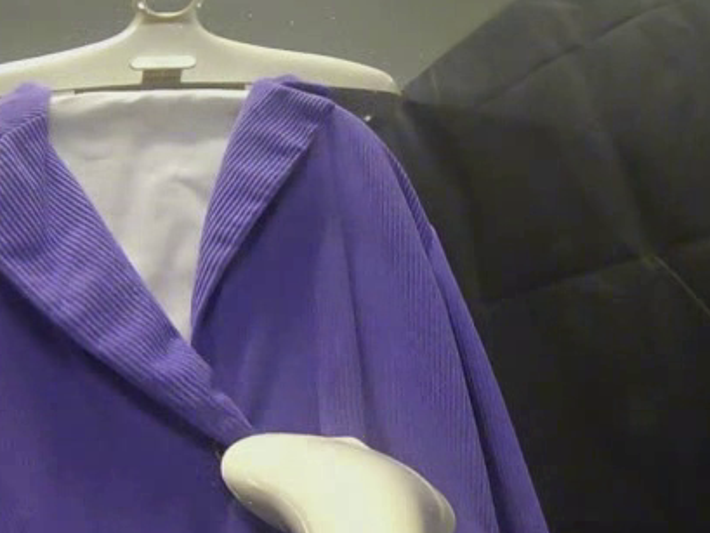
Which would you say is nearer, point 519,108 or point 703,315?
point 703,315

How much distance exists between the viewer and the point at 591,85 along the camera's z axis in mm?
791

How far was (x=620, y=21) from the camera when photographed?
0.732 metres

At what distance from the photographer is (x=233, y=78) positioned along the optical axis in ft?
1.392

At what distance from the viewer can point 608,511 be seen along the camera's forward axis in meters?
0.686

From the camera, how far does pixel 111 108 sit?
0.354m

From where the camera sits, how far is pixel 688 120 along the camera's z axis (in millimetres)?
637

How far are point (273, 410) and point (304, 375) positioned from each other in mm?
29

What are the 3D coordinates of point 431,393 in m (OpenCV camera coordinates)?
(0.045, 0.084, 0.322)

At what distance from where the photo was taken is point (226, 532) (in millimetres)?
246

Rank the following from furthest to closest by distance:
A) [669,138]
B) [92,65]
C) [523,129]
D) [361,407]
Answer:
1. [523,129]
2. [669,138]
3. [92,65]
4. [361,407]

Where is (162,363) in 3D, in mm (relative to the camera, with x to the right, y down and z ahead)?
(-94, 51, 261)

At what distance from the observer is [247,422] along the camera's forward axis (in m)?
0.265

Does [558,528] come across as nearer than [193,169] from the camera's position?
No

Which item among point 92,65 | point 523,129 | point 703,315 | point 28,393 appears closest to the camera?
point 28,393

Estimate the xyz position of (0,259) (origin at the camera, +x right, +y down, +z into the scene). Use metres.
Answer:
(-0.184, -0.015, 0.259)

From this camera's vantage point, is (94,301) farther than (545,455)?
No

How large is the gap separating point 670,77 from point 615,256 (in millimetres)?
310

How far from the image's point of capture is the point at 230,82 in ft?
1.383

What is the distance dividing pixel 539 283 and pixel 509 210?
0.162 m

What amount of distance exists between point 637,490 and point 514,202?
55.8 centimetres

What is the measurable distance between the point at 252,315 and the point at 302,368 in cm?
4.4

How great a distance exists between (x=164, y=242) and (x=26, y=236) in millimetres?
82
